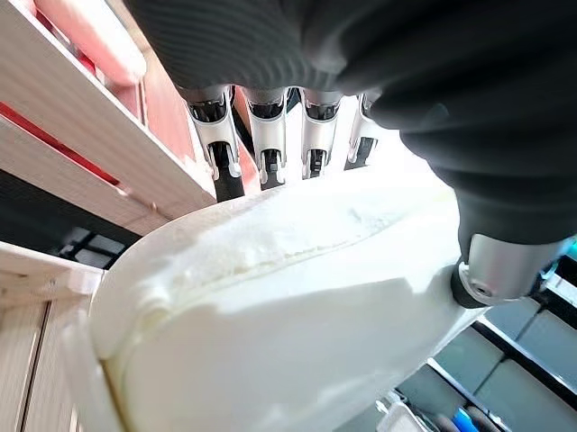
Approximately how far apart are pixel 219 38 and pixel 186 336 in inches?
3.10

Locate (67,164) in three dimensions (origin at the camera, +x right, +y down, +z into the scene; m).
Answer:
(-0.243, -0.074, 0.300)

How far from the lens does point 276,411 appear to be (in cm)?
8.2

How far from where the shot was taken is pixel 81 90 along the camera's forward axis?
9.51 inches

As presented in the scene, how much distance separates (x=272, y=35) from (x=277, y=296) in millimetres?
72

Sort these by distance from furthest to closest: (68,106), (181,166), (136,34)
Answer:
(136,34) > (181,166) > (68,106)

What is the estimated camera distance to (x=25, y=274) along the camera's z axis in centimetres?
35.1

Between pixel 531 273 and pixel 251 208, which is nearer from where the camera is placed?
pixel 531 273

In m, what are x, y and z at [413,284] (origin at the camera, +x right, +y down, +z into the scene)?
(0.043, 0.019, 0.103)

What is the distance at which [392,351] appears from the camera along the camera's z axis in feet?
0.324

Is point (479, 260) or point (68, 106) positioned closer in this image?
point (479, 260)

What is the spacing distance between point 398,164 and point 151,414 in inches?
5.10

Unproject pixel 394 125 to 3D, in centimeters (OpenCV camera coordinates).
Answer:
(2.4, -2.6, 6.7)

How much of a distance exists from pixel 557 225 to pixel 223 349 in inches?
3.59

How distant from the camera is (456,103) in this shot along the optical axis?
0.055 m

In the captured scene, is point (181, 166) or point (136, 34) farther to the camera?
point (136, 34)

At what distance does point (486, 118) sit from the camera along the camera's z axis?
54mm

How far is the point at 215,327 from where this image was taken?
0.084 m

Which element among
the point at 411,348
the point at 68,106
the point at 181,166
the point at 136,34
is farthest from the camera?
the point at 136,34

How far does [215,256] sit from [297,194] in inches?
1.76

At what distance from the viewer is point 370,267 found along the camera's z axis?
102mm

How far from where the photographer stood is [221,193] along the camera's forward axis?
137mm

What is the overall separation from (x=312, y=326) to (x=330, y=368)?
1.4 centimetres
